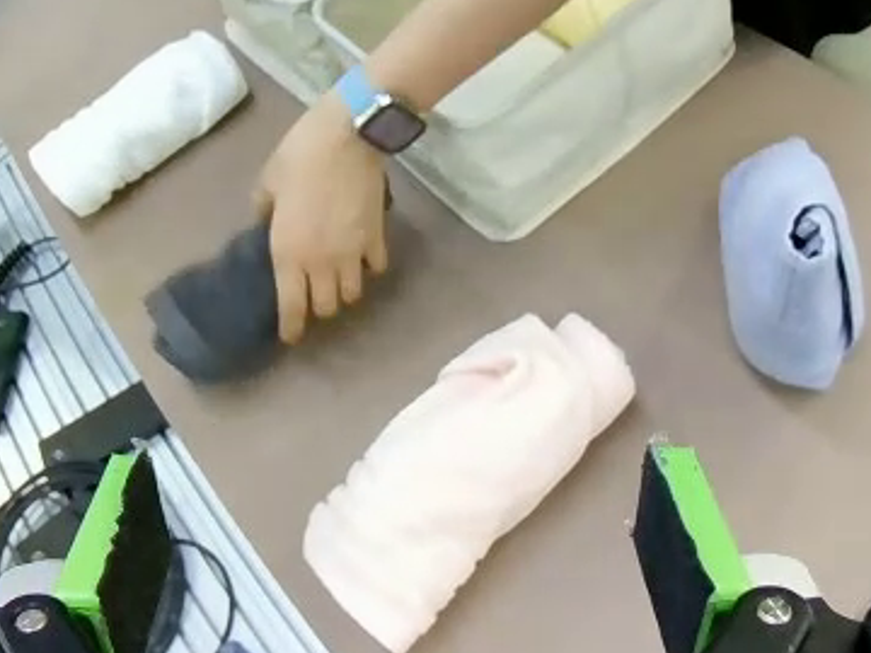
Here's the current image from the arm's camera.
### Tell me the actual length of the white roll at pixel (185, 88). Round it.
Measured along its longest side, the white roll at pixel (185, 88) is about 21 cm.

